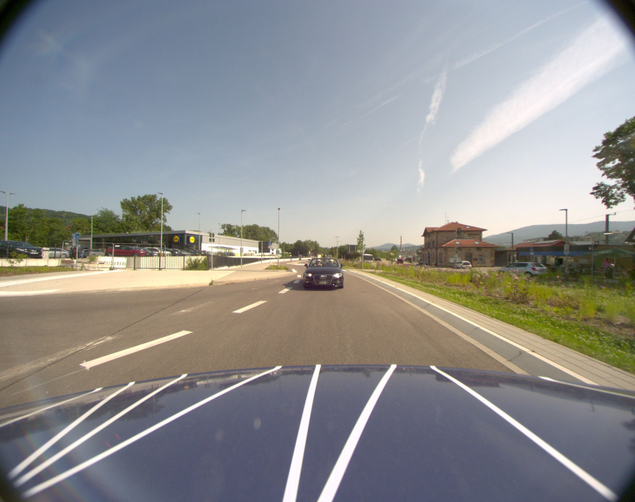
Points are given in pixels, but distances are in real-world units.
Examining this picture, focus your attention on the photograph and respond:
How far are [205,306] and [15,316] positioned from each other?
4588mm

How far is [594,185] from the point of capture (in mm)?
25305

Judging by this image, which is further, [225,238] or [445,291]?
[225,238]

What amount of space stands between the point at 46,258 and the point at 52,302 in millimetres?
14410

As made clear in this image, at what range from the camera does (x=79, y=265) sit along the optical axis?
16.7 meters

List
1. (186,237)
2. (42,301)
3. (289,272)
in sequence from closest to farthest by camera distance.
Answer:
1. (42,301)
2. (289,272)
3. (186,237)

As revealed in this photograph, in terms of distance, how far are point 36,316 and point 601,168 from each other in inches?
1697

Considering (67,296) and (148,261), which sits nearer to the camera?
(67,296)

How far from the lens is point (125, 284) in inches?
422

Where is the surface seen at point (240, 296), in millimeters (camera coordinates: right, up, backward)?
(-3118, -1694, -8883)

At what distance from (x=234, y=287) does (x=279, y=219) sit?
13.3 metres

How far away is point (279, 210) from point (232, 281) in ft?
41.8

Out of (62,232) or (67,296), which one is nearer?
(67,296)

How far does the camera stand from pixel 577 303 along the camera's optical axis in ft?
20.2

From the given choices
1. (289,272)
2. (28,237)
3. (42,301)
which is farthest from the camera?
(28,237)

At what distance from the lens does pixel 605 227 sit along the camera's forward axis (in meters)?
41.0

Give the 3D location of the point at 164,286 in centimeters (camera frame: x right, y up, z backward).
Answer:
(-716, -154, -1031)

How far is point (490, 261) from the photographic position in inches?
1796

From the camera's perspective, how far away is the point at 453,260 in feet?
155

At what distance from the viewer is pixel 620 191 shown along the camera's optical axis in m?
24.4

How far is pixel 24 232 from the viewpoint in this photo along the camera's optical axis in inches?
2594

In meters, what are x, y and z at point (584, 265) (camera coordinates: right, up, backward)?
(32.19, -1.44, -27.06)

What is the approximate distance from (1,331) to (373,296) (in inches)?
387
